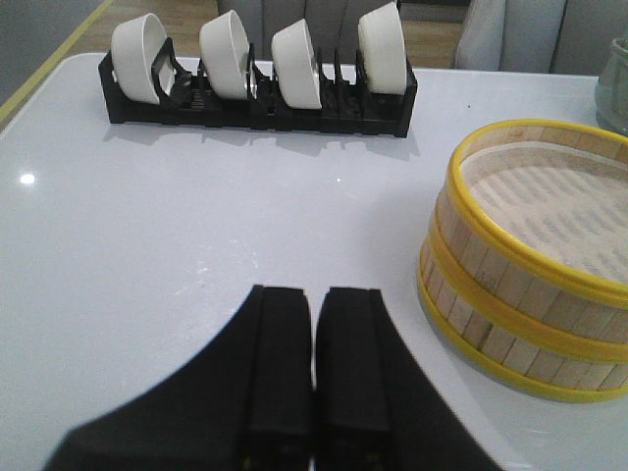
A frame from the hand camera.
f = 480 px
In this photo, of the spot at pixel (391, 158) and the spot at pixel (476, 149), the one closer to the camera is the spot at pixel (476, 149).
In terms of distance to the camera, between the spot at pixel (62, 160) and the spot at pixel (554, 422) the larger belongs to the spot at pixel (62, 160).
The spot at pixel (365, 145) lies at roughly 25.5in from the camera.
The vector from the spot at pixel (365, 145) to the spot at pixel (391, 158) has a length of 1.6in.
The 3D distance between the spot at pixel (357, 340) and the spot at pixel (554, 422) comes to 13.8in.
